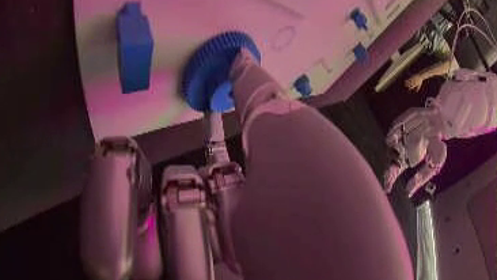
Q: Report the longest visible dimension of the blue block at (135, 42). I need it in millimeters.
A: 30
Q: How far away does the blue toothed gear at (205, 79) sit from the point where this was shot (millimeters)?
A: 114
